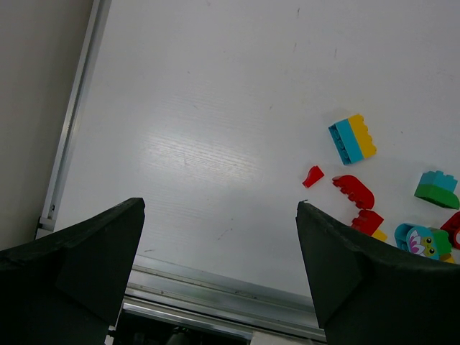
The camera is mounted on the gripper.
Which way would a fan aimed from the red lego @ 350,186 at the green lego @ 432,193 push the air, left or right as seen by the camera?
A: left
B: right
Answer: B
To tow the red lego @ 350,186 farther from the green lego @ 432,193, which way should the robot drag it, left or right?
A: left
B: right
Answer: A
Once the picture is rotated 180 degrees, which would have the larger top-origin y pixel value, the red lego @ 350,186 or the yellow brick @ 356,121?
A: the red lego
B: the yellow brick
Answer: B
